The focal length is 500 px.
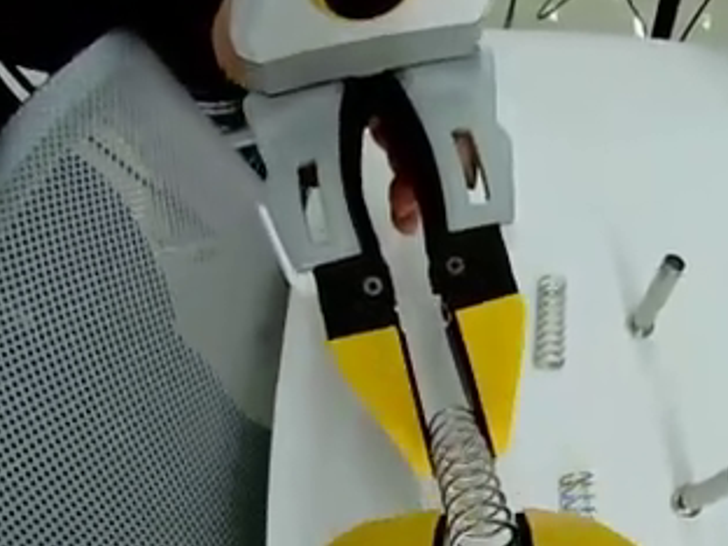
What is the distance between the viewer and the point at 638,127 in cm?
34.6

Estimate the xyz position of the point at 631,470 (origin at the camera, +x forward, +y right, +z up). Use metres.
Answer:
(0.196, 0.124, -0.094)

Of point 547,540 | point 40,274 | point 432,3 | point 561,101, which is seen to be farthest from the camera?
point 561,101

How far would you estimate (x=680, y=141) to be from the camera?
0.332m

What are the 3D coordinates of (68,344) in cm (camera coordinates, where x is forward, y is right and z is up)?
(18.9, -13.2, -2.8)

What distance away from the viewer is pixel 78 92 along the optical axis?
0.653 ft

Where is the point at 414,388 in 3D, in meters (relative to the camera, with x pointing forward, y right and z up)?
(0.142, 0.014, -0.034)

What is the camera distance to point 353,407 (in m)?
0.244

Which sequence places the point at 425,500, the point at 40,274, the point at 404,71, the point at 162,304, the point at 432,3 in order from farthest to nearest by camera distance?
the point at 162,304 → the point at 425,500 → the point at 40,274 → the point at 404,71 → the point at 432,3

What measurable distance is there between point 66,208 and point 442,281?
0.173 metres

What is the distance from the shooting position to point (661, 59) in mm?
412

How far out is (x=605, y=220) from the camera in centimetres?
29.1

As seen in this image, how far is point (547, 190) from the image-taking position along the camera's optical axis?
314mm

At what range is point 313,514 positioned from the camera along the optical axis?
0.213 meters

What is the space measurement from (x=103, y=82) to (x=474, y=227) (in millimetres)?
197

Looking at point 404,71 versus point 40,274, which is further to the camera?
point 40,274

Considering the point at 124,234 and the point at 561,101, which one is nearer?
the point at 124,234

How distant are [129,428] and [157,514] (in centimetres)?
4.1

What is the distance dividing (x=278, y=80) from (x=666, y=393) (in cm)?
22.9

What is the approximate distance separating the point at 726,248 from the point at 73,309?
37.5cm

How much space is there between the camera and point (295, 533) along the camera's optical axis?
0.684 ft

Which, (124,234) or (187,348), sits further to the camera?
(187,348)

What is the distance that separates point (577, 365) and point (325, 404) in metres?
0.132
